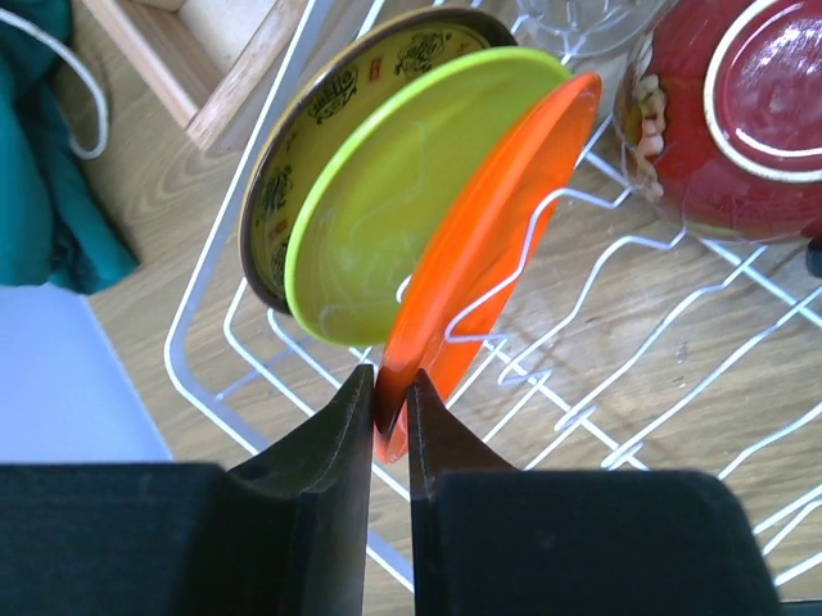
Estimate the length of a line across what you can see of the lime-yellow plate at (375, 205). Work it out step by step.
Actual span ≈ 12.6 cm
Edge pixels: (303, 326), (500, 47)
Apparent span = sqrt((500 - 303)^2 + (326 - 47)^2) = 342 px
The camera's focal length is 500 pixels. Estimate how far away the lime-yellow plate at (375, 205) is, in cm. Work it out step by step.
Depth = focal length * actual span / apparent span = 500 * 12.6 / 342 = 18.4 cm
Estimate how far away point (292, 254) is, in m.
0.174
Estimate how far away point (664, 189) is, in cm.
19.2
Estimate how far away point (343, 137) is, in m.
0.193
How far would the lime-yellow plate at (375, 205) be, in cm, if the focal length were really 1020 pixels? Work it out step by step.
Depth = focal length * actual span / apparent span = 1020 * 12.6 / 342 = 37.6 cm
